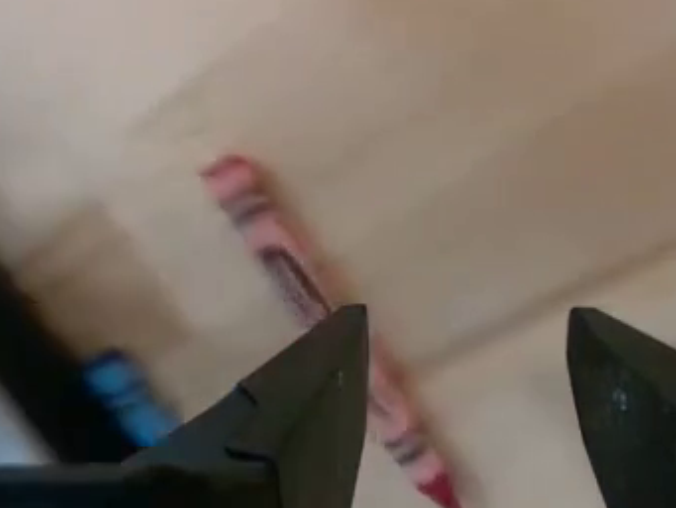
- Moving forward 3 inches along where it's aimed, does the hand stay short of the red crayon @ column 292, row 284? (Y/N)
- N.
- Does the red crayon @ column 292, row 284 lie left or right of the jaws?
- Left.
